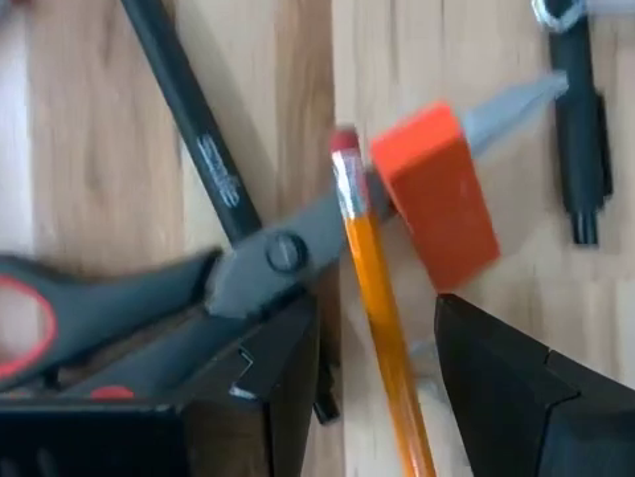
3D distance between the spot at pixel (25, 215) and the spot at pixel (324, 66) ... 9.6cm.
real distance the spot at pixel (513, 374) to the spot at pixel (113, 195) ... 11.4cm.
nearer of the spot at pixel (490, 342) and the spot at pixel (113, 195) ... The spot at pixel (490, 342).
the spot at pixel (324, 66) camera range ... 12.1cm.
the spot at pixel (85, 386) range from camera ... 11.5cm.
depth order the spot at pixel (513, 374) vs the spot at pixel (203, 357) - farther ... The spot at pixel (203, 357).
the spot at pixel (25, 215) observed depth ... 12.9cm.
